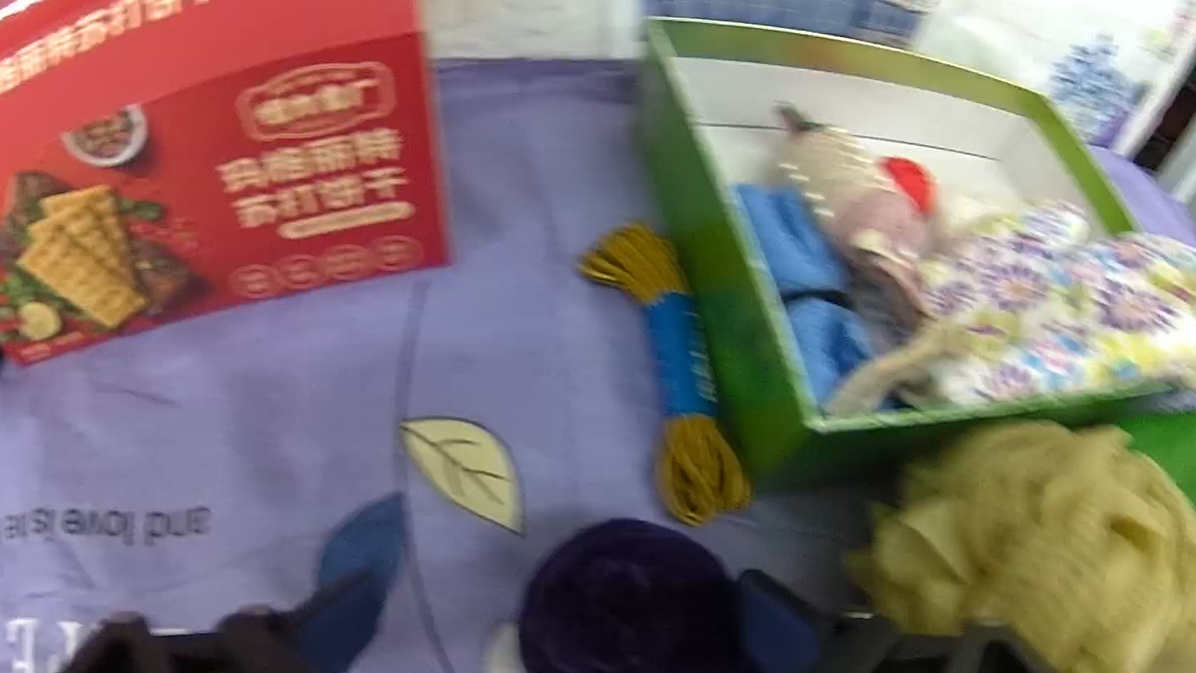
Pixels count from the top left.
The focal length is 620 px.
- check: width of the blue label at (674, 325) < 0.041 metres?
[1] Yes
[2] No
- 1
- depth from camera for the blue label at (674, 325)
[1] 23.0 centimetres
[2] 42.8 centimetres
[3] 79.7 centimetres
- 1
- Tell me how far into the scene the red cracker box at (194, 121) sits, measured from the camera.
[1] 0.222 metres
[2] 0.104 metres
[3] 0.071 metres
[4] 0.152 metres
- 4
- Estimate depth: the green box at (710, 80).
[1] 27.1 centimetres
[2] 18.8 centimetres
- 1
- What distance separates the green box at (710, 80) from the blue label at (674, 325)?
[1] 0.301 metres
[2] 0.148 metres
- 2
